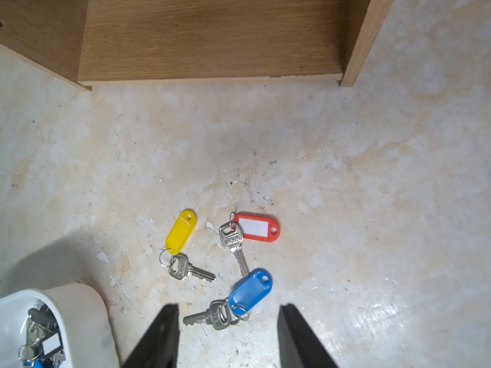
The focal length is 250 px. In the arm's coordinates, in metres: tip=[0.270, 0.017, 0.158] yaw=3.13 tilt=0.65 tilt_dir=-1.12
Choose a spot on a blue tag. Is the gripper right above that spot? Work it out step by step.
Blue tag: at (255, 286)
Going straight down, the gripper lands at: (269, 253)
Error right in the picture ≈ -0.013 m
Error up in the picture ≈ -0.029 m
Picture right, in the arm's axes = (cos(yaw), sin(yaw)) = (cos(3.13), sin(3.13)) = (-1.000, 0.012)
Picture up, in the arm's axes = (-sin(yaw), cos(yaw)) = (-0.012, -1.000)
Move = error right × picture right + error up × picture up = -0.013 × (-1.000, 0.012) + (-0.029) × (-0.012, -1.000) = (0.013, 0.029) m
Goal = tip + move = (0.270, 0.017) + (0.013, 0.029) = (0.283, 0.046) m
Length of the move = √(0.013² + 0.029²) = 0.032 m
Lined up (within 0.02 m)? 0.032 ≥ 0.02, so no
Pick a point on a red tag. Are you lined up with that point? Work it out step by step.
Red tag: at (260, 227)
Going straight down, the gripper lands at: (269, 253)
Error right in the picture ≈ -0.008 m
Error up in the picture ≈ 0.024 m
Picture right, in the arm's axes = (cos(yaw), sin(yaw)) = (cos(3.13), sin(3.13)) = (-1.000, 0.012)
Picture up, in the arm's axes = (-sin(yaw), cos(yaw)) = (-0.012, -1.000)
Move = error right × picture right + error up × picture up = -0.008 × (-1.000, 0.012) + 0.024 × (-0.012, -1.000) = (0.008, -0.024) m
Goal = tip + move = (0.270, 0.017) + (0.008, -0.024) = (0.278, -0.007) m
Length of the move = √(0.008² + (-0.024)²) = 0.025 m
Lined up (within 0.02 m)? 0.025 ≥ 0.02, so no
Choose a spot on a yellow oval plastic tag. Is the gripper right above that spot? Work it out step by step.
Yellow oval plastic tag: at (185, 224)
Going straight down, the gripper lands at: (269, 253)
Error right in the picture ≈ -0.088 m
Error up in the picture ≈ 0.024 m
Picture right, in the arm's axes = (cos(yaw), sin(yaw)) = (cos(3.13), sin(3.13)) = (-1.000, 0.012)
Picture up, in the arm's axes = (-sin(yaw), cos(yaw)) = (-0.012, -1.000)
Move = error right × picture right + error up × picture up = -0.088 × (-1.000, 0.012) + 0.024 × (-0.012, -1.000) = (0.088, -0.025) m
Goal = tip + move = (0.270, 0.017) + (0.088, -0.025) = (0.358, -0.008) m
Length of the move = √(0.088² + (-0.025)²) = 0.091 m
Lined up (within 0.02 m)? 0.091 ≥ 0.02, so no
